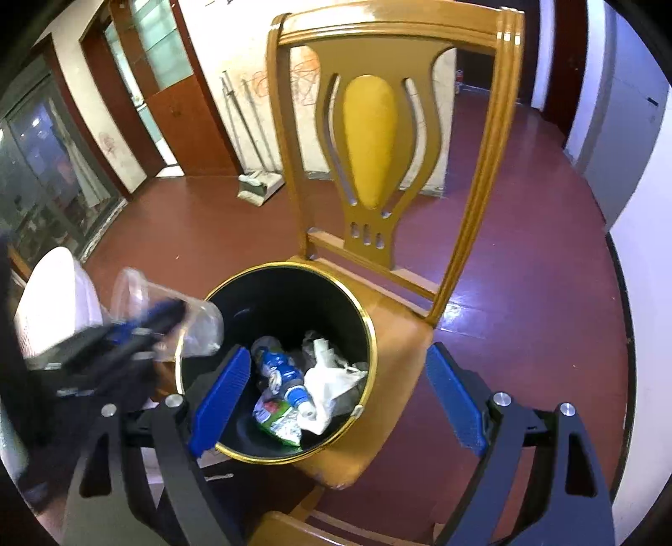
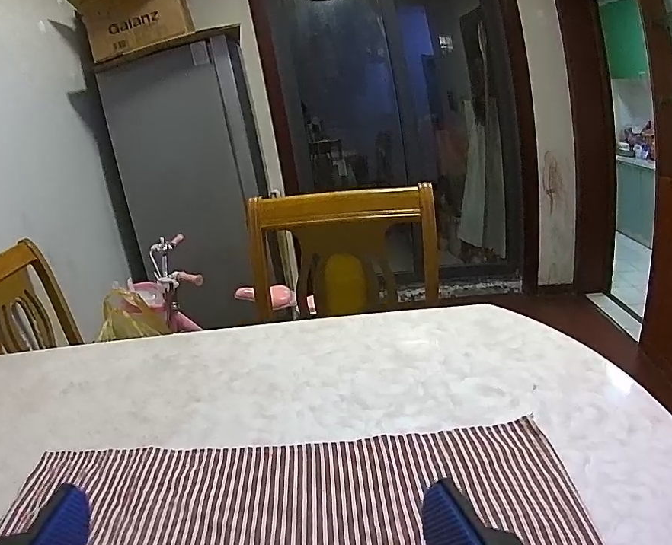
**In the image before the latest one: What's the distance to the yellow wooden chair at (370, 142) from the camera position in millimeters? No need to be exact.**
352 mm

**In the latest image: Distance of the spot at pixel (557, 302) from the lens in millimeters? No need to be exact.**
2656 mm

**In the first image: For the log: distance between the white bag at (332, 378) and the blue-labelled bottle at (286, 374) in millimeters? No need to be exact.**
78 mm

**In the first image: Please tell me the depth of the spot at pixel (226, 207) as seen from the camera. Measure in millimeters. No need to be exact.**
1502 mm

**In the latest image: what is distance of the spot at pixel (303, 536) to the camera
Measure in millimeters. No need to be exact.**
352 mm

